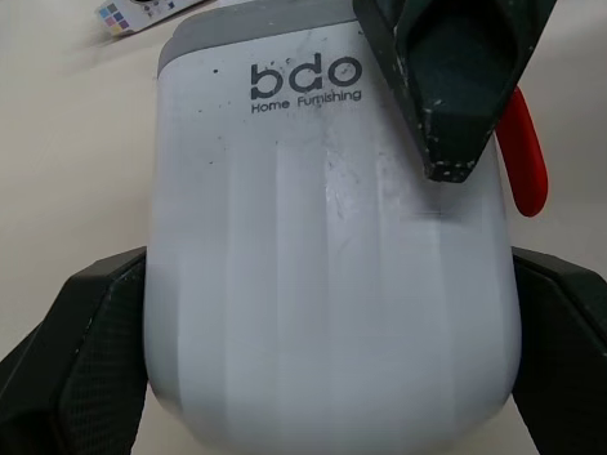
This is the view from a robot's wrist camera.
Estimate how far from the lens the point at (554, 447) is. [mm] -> 76
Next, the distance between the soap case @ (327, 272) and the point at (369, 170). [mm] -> 17
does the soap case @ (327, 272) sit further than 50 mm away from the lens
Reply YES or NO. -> YES
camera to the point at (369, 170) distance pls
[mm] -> 78
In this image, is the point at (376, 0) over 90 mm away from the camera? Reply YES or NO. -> NO
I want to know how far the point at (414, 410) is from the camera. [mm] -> 69
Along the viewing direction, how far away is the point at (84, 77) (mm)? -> 348
